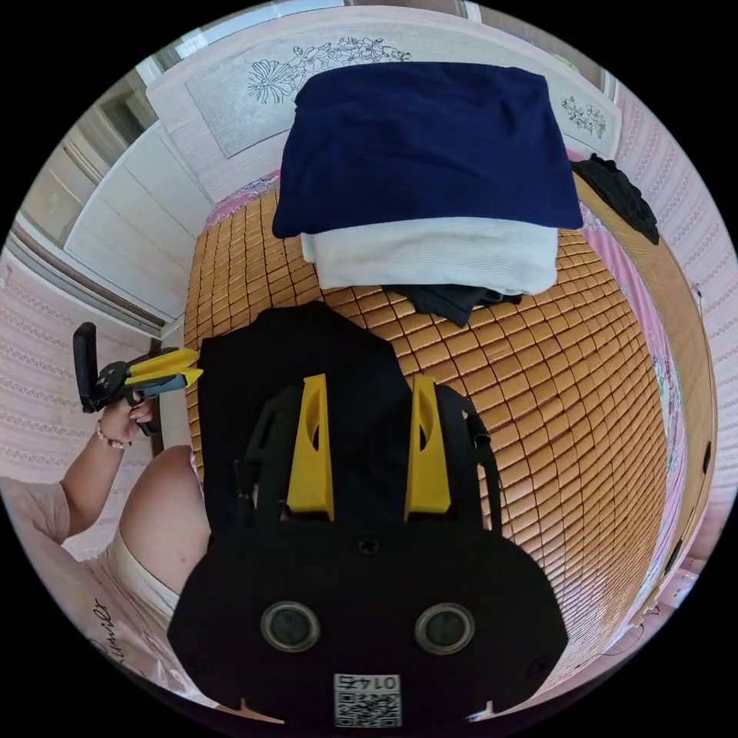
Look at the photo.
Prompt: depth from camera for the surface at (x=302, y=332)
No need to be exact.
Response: The depth is 26 cm.

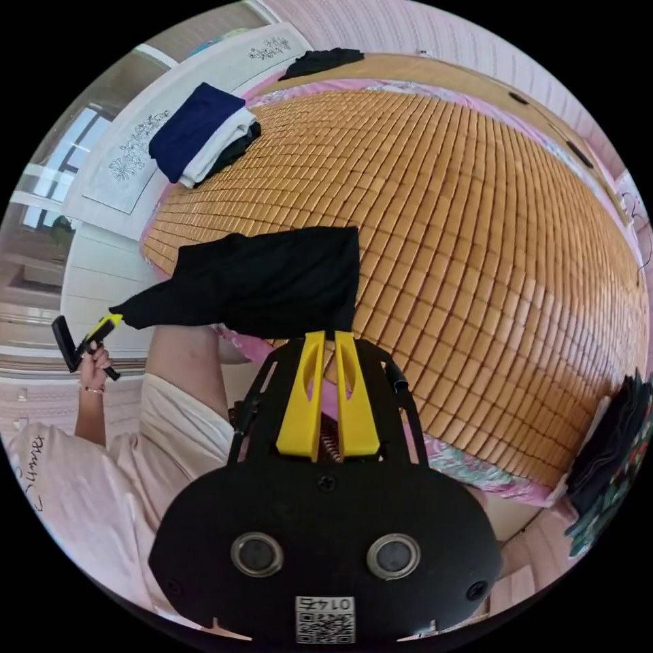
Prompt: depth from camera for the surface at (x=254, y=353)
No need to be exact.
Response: The depth is 34 cm.

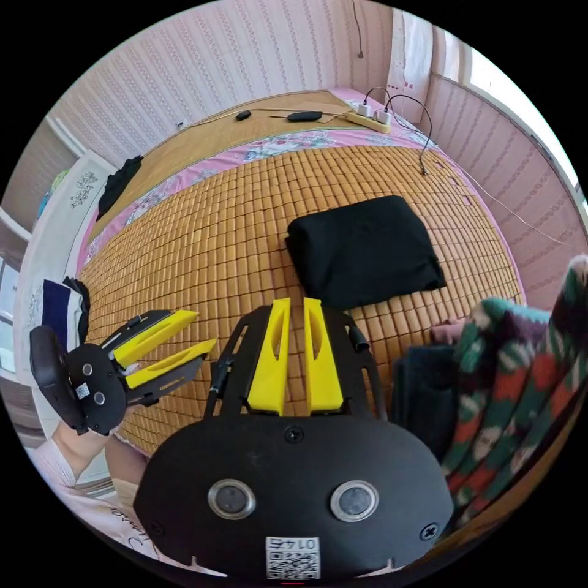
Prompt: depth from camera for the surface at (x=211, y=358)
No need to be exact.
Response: The depth is 29 cm.

